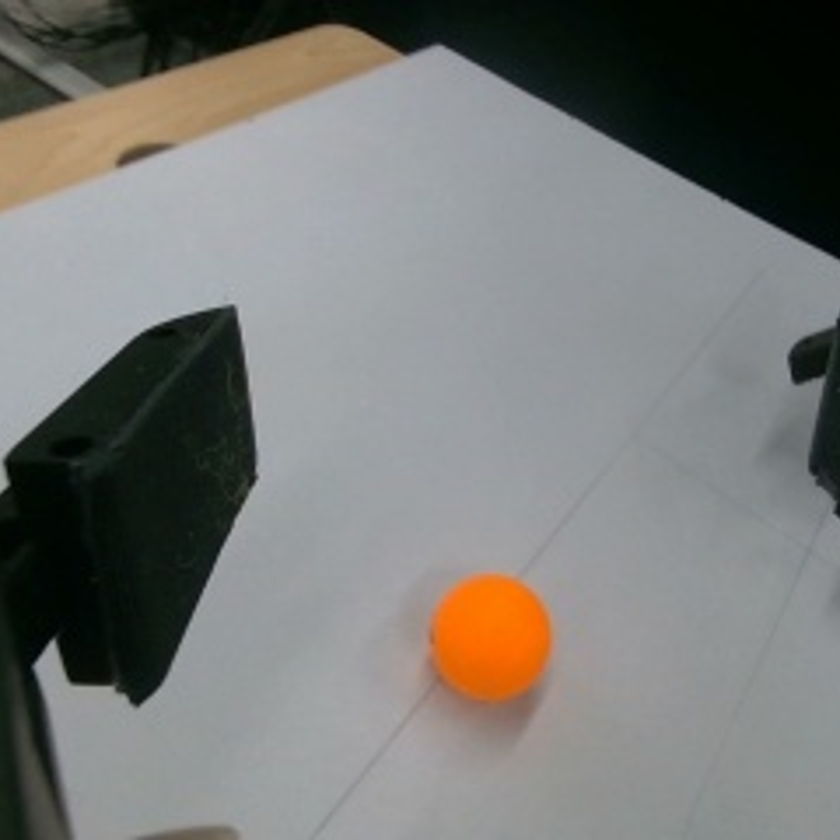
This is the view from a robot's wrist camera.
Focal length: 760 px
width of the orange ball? I'd say 1.5 inches.
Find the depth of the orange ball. Estimated at 9.3 inches.
